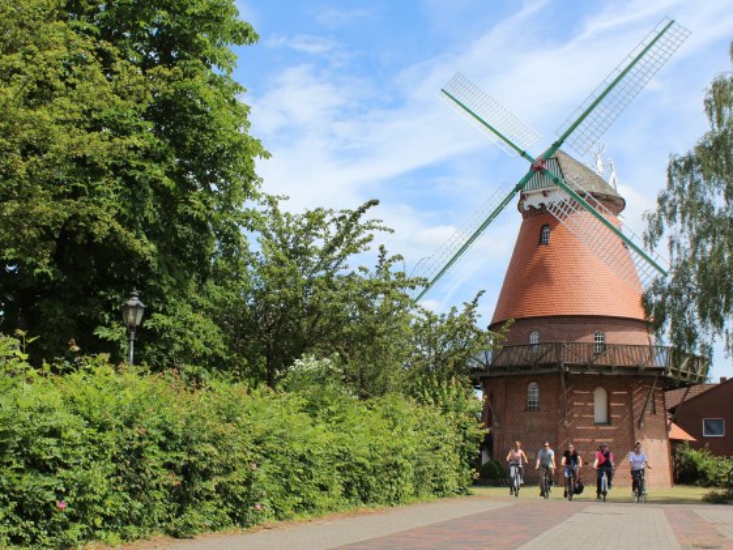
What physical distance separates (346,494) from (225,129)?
877 centimetres

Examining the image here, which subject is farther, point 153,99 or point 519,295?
point 519,295

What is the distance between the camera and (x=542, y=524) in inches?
583

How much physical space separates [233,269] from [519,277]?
24098 mm

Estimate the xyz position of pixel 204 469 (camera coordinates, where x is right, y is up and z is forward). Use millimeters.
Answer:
(-2208, -2652, 11815)

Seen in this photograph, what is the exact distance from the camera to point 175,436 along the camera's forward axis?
11263mm

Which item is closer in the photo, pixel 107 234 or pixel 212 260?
pixel 107 234

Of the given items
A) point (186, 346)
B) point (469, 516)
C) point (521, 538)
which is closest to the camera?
point (521, 538)

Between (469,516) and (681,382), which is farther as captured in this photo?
(681,382)

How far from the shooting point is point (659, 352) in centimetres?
4043

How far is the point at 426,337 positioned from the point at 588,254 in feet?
38.2

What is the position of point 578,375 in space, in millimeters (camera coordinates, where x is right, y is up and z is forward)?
(10006, -4759, 41336)

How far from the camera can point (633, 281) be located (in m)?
41.9

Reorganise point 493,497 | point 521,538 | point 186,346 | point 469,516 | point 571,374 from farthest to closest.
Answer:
point 571,374, point 493,497, point 186,346, point 469,516, point 521,538

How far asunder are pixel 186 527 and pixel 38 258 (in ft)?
25.9

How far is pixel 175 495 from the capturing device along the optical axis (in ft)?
37.4

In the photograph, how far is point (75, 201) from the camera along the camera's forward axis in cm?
1712

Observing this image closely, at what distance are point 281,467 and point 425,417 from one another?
8935mm

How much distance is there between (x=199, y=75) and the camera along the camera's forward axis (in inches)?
789

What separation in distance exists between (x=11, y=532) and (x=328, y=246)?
14773mm

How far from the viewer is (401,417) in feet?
66.9

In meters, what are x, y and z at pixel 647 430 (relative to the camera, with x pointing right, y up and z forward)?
(13.46, -7.46, 41.96)

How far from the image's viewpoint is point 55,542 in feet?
29.6
